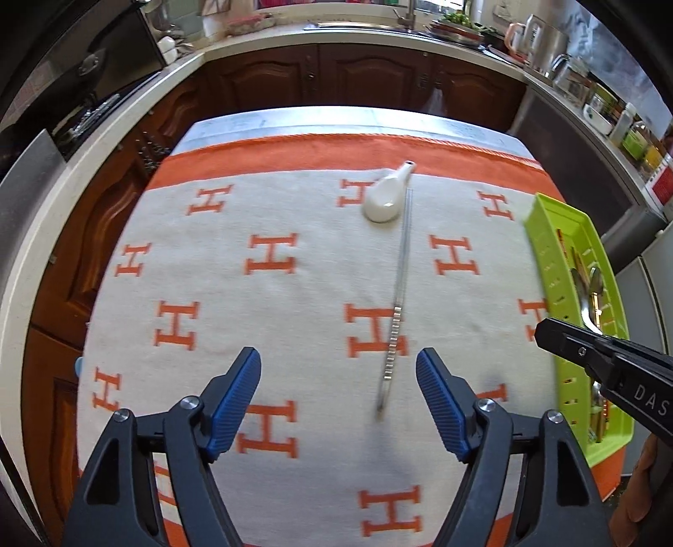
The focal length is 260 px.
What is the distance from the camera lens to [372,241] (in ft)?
0.781

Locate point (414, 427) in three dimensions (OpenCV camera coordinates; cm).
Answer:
(5.8, 10.4, 16.5)

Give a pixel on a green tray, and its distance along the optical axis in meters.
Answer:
[547, 236], 0.208 meters

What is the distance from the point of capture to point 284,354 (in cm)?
19.0

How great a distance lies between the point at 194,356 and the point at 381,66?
877mm

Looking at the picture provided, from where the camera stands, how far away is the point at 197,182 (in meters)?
0.281

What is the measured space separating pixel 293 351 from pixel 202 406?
12.2 cm

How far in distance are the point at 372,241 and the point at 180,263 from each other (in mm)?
191

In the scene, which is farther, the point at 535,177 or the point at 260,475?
the point at 535,177

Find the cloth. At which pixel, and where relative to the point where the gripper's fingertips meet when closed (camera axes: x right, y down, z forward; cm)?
(295, 274), offset (-3.4, -4.5, 9.1)

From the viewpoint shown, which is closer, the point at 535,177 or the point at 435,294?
the point at 435,294

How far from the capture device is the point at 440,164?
0.982ft

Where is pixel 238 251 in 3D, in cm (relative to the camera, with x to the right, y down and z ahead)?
(-9.2, -3.2, 23.2)

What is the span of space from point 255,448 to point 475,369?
182mm

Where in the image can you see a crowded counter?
(589, 88)

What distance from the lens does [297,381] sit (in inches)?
7.11

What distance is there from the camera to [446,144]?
320 mm

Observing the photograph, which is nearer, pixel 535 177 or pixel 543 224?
pixel 543 224

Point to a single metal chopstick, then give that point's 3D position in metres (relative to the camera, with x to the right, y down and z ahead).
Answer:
[396, 303], at (0.050, 0.015, 0.209)

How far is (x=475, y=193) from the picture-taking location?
10.88 inches

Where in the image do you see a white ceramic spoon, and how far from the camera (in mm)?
(385, 196), 245 mm

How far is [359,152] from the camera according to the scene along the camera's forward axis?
0.302 metres
